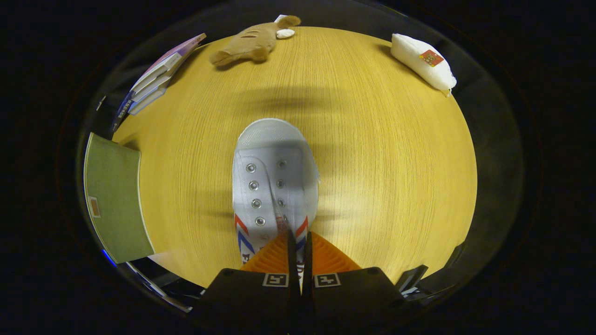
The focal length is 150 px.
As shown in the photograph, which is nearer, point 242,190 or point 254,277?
point 254,277

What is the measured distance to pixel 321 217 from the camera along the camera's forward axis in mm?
160

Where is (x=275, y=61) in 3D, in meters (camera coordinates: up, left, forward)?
(0.222, 0.045, 0.190)

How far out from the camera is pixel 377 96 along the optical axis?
0.556ft

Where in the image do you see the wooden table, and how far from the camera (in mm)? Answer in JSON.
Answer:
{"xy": [381, 153], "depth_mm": 161}

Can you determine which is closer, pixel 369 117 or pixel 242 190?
pixel 242 190

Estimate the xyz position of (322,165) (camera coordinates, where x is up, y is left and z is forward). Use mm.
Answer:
(10, -22, 165)

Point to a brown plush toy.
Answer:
(251, 43)

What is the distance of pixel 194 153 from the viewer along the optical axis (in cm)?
18.3

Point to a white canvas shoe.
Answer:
(274, 181)

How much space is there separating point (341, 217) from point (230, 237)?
0.473 ft

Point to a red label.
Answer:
(433, 58)

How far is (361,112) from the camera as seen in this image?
168mm

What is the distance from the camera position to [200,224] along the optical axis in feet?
0.569

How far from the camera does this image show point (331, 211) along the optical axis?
0.523 feet

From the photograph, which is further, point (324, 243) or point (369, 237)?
point (369, 237)

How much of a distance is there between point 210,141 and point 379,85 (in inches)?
10.41

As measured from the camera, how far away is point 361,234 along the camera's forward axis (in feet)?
0.505

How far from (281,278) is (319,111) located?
190 millimetres

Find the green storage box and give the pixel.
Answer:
(114, 195)

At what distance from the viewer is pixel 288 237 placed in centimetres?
12.1

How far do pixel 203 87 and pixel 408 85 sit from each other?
0.371m
